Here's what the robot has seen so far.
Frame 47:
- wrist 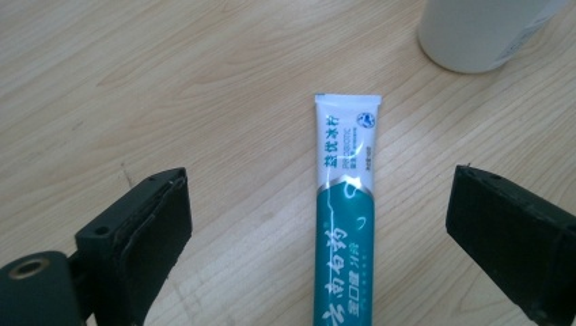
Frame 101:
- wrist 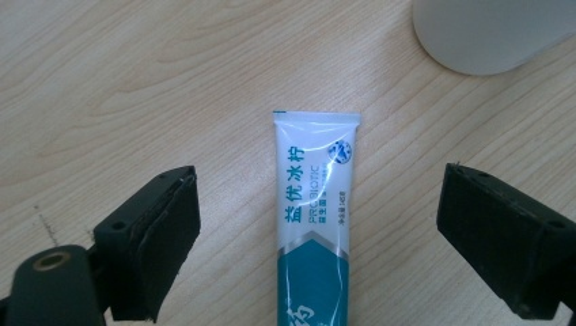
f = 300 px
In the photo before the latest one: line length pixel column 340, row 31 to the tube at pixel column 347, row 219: 0.155 m.
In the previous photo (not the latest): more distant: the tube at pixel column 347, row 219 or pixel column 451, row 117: Pixel column 451, row 117.
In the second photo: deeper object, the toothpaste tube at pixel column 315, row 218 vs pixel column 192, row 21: Pixel column 192, row 21.
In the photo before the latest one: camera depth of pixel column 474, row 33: 0.178 m.
